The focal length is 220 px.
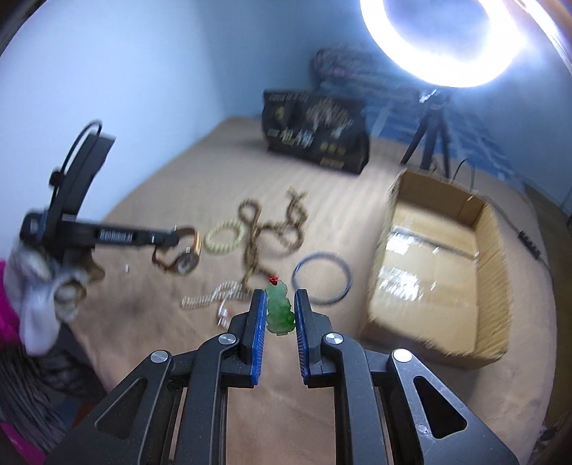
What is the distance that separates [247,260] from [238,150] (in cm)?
34.3

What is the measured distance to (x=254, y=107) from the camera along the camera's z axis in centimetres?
77.0

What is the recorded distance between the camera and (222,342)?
0.073m

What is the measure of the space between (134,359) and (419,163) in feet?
2.118

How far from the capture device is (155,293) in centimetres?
27.3

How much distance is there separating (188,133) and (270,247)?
495 mm

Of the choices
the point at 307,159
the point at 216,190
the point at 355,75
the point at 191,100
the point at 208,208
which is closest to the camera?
the point at 208,208

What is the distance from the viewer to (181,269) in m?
0.210

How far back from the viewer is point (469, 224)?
28.7cm

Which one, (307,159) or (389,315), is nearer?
(389,315)

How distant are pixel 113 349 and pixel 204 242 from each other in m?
0.221

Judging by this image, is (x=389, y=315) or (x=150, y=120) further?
(x=150, y=120)

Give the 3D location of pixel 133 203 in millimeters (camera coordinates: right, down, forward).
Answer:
(-355, -69, 429)

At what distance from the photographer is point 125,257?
32.3cm

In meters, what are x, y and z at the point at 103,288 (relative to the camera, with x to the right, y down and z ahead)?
(-0.315, 0.094, 0.281)

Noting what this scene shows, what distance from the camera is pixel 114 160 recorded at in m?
0.404

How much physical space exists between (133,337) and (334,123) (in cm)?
48.0

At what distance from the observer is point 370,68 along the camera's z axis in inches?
31.98

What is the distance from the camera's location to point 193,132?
0.589 metres

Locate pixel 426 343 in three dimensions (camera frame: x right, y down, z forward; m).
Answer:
(0.115, 0.089, 0.139)

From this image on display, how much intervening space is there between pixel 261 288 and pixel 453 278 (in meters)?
0.260

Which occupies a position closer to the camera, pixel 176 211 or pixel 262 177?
pixel 176 211

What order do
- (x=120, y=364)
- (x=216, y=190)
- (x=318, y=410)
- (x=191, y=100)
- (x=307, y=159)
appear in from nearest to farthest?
(x=318, y=410)
(x=120, y=364)
(x=216, y=190)
(x=307, y=159)
(x=191, y=100)
